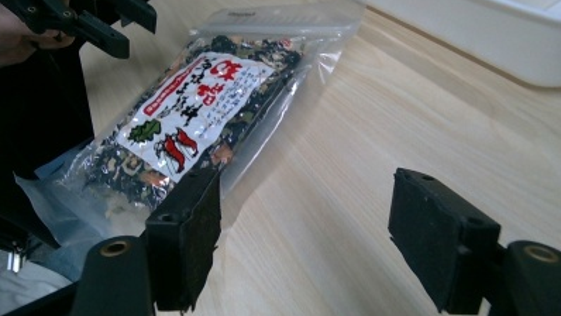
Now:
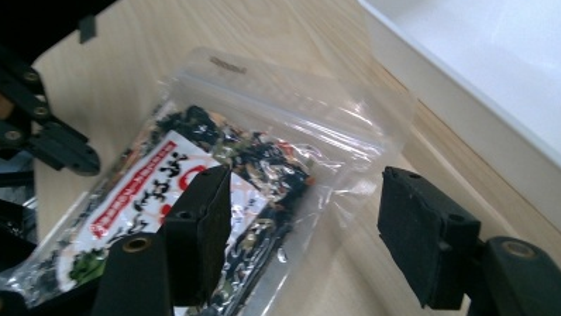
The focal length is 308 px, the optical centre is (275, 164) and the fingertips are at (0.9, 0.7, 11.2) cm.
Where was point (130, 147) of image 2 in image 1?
[170, 67]
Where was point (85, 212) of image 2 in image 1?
[138, 103]
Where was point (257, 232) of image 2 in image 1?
[268, 83]
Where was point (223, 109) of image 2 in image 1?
[240, 35]
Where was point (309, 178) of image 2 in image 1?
[302, 54]
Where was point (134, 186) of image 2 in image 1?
[176, 83]
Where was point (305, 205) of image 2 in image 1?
[300, 64]
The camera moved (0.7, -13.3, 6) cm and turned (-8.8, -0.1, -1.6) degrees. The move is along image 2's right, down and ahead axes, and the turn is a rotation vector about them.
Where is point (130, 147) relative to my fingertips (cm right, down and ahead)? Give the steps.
Same point in image 1: (170, 67)
Lens distortion: small
With the camera's turn undone = (170, 67) rotated by (8.8, 0.1, 1.6) degrees = (167, 9)
Parallax in y = 9 - 147 = -138 px
Pixels from centre = 9 - 164 = -155 px
Depth = (focal length * move down - pixels from centre * move ahead) / parallax = (308 * (-13.3) - (-155) * 6) / (-138) = (-4096.4 - (-930)) / (-138) = -3166.4 / (-138) = 22.9 cm
Right of the camera = (x - centre x) * depth / focal length = (130 - 275) * 22.9 / 308 = -10.8 cm
Down from the camera = (y - centre y) * depth / focal length = (147 - 164) * 22.9 / 308 = -1.3 cm
From the fingertips = (right, down, depth) - fingertips = (-10.8, -1.3, 22.9) - (0.9, 0.7, 11.2) = (-11.7, -2.0, 11.7) cm
Is that point where the fingertips would close? no
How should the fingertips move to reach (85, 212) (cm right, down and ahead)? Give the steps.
Same point in image 1: (138, 103)
Lens distortion: small
With the camera's turn undone = (138, 103) rotated by (8.8, 0.1, 1.6) degrees = (135, 48)
Parallax in y = 48 - 212 = -164 px
Pixels from centre = 48 - 164 = -116 px
Depth = (focal length * move down - pixels from centre * move ahead) / parallax = (308 * (-13.3) - (-116) * 6) / (-164) = (-4096.4 - (-696)) / (-164) = -3400.4 / (-164) = 20.7 cm
Right of the camera ≈ -13.0 cm
Down from the camera ≈ 3.2 cm
From the fingertips = (right, down, depth) - fingertips = (-13.0, 3.2, 20.7) - (0.9, 0.7, 11.2) = (-13.9, 2.5, 9.5) cm
Is that point where the fingertips would close? no
